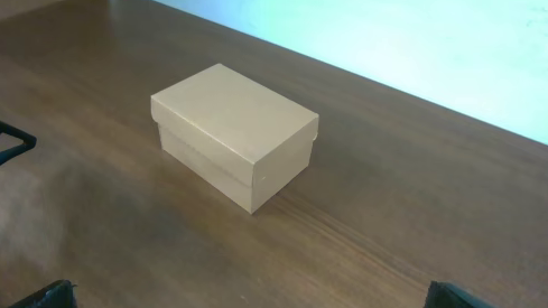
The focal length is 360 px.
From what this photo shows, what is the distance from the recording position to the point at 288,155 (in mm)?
497

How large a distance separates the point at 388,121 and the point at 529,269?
31.9cm

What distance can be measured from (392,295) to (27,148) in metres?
0.475

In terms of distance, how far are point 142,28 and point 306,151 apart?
60.0 centimetres

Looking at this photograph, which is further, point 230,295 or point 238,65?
point 238,65

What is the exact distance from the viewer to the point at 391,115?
0.703 metres

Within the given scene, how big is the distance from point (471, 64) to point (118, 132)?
24.87 inches

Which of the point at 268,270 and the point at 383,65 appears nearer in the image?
the point at 268,270

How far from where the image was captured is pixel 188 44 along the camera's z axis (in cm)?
85.1

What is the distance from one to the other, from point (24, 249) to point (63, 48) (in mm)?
534

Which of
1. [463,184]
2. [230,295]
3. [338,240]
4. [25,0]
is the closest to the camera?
[230,295]

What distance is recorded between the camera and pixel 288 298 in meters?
0.415

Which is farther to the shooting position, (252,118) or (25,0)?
(25,0)

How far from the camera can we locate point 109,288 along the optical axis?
401 mm

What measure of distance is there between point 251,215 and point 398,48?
1.503 feet

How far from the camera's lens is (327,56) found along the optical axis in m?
0.822

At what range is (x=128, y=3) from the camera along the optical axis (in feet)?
3.284

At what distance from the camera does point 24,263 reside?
412 millimetres

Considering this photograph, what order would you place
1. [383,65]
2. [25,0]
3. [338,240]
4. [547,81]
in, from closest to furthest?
[338,240]
[547,81]
[383,65]
[25,0]

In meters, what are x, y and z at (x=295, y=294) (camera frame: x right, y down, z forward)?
(0.025, 0.163, 0.420)

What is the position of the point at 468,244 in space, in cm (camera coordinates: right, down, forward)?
(26.1, 12.2, 49.5)

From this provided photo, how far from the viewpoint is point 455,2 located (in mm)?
632

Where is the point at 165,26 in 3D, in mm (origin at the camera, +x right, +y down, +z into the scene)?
(-275, -322, 912)
